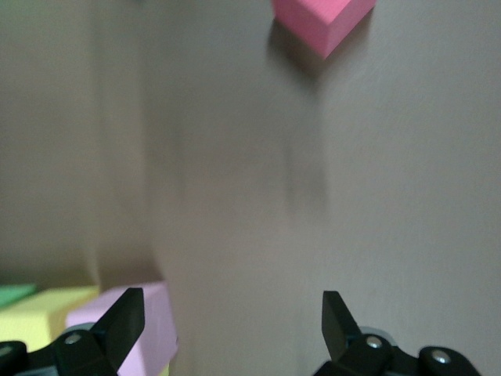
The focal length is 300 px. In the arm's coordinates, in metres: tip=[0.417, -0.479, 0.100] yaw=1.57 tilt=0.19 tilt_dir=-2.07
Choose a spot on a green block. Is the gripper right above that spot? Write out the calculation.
Green block: at (13, 295)
Spot straight below the gripper: (262, 261)
Gap right in the image ≈ -0.245 m
Gap up in the image ≈ -0.035 m
Image right, in the arm's axes = (cos(yaw), sin(yaw)) = (cos(1.57), sin(1.57)) = (0.001, 1.000)
Image up, in the arm's axes = (-sin(yaw), cos(yaw)) = (-1.000, 0.001)
Move = gap right * image right + gap up * image up = -0.245 * (0.001, 1.000) + (-0.035) * (-1.000, 0.001) = (0.035, -0.245) m
New position = tip + move = (0.417, -0.479) + (0.035, -0.245) = (0.452, -0.724) m
Length of the move = sqrt(0.035^2 + (-0.245)^2) = 0.247 m
Lined up (within 0.02 m)? 0.247 >= 0.02, so no
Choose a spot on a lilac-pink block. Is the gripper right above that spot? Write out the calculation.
Lilac-pink block: at (159, 326)
Spot straight below the gripper: (262, 261)
Gap right in the image ≈ -0.086 m
Gap up in the image ≈ -0.052 m
Image right, in the arm's axes = (cos(yaw), sin(yaw)) = (cos(1.57), sin(1.57)) = (0.001, 1.000)
Image up, in the arm's axes = (-sin(yaw), cos(yaw)) = (-1.000, 0.001)
Move = gap right * image right + gap up * image up = -0.086 * (0.001, 1.000) + (-0.052) * (-1.000, 0.001) = (0.052, -0.086) m
New position = tip + move = (0.417, -0.479) + (0.052, -0.086) = (0.469, -0.565) m
Length of the move = sqrt(0.052^2 + (-0.086)^2) = 0.100 m
Lined up (within 0.02 m)? 0.100 >= 0.02, so no
